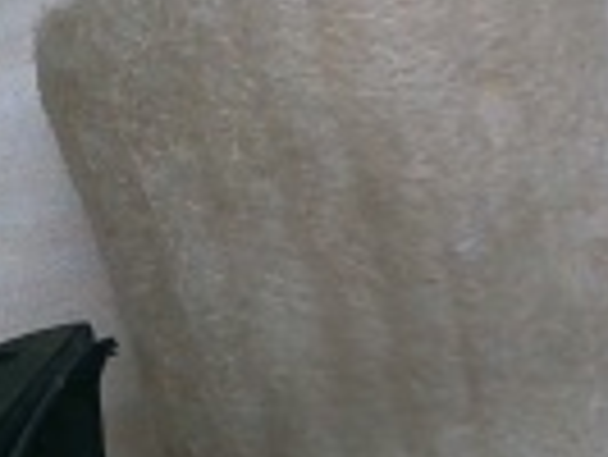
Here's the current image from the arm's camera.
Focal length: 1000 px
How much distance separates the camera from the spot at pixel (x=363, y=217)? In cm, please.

about 9.4 centimeters

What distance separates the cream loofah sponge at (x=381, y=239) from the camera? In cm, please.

about 9.4 centimeters

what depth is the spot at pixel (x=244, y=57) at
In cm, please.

about 9.3 centimeters

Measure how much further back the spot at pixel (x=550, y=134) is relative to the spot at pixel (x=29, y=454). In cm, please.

about 2.1 centimeters

